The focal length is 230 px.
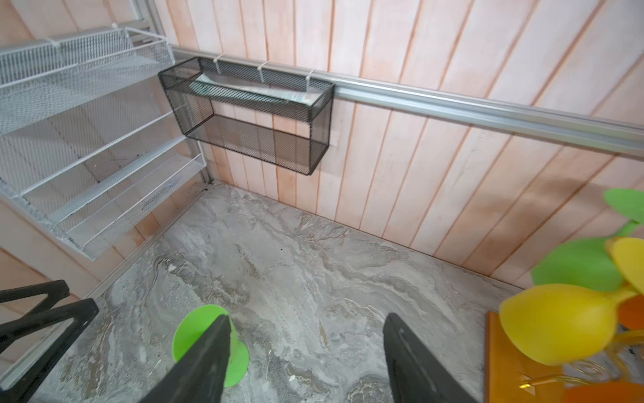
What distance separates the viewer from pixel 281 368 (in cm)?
44.0

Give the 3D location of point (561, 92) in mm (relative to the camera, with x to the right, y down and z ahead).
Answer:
(389, -150, 342)

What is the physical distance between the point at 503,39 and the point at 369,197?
14.54 inches

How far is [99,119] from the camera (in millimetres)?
485

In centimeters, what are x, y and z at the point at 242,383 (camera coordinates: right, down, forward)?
(-12.0, 32.7, 42.4)

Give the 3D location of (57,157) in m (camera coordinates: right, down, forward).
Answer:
(-0.488, -0.076, 0.440)

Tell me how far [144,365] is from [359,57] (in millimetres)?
697

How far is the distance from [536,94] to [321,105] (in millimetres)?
340

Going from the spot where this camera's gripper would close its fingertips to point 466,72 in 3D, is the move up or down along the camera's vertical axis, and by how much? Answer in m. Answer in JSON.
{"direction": "up", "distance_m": 0.246}

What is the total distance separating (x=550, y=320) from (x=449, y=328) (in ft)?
0.838

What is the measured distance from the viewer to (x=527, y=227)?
18.96 inches

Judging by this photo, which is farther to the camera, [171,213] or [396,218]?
[171,213]

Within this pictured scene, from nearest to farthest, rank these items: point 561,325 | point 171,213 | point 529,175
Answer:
point 561,325, point 529,175, point 171,213

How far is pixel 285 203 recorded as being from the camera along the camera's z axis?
0.764 metres

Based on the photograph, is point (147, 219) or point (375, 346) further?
point (147, 219)

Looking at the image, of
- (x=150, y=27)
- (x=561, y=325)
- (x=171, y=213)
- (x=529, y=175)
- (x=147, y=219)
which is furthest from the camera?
(x=171, y=213)

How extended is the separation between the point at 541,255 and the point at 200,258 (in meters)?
0.815

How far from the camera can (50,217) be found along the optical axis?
1.365 feet

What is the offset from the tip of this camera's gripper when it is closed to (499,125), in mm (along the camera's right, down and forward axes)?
(308, -159, 261)

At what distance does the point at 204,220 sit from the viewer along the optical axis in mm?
688

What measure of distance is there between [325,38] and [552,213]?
1.805ft

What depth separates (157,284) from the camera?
0.552m

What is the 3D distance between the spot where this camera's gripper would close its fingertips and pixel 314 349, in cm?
43.9

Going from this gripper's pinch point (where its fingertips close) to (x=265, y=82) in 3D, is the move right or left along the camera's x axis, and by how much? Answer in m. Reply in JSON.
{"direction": "left", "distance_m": 0.084}

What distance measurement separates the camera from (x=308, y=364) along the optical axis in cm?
44.5

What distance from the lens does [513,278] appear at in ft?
1.852

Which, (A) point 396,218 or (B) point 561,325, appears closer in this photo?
(B) point 561,325
